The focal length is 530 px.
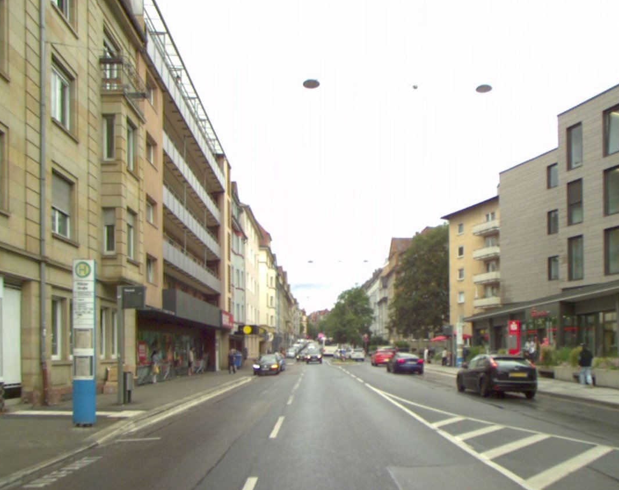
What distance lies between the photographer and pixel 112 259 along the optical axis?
18700 millimetres

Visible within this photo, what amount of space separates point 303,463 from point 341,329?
49492mm

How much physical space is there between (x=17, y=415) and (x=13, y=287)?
3229 mm

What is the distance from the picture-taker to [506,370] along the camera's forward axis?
15.7 metres

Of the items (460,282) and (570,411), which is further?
(460,282)

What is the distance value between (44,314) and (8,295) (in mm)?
1227

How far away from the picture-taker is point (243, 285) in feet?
165

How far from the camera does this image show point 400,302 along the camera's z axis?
74.6 m

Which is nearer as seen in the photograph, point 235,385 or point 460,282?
point 235,385

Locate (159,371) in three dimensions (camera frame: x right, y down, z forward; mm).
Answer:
(-6731, 5755, 23381)

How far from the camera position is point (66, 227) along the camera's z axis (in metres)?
16.9

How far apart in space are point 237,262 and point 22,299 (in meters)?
36.2

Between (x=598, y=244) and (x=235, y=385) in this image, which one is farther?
(x=598, y=244)

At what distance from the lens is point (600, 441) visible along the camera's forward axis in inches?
352

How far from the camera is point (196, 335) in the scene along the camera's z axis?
36.5 m

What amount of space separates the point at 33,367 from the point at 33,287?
2.09 meters

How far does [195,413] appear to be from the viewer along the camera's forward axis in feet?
47.8

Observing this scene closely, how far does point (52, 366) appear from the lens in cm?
1469

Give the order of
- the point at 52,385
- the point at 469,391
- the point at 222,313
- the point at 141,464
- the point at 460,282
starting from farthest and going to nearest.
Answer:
the point at 460,282, the point at 222,313, the point at 469,391, the point at 52,385, the point at 141,464

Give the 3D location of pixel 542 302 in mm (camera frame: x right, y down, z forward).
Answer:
(15388, 3873, 34032)

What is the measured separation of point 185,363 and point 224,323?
14.2ft

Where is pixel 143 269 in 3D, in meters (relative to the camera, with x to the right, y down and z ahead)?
(-6.36, 1.08, 20.86)

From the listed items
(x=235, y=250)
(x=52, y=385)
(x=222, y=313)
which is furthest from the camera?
(x=235, y=250)
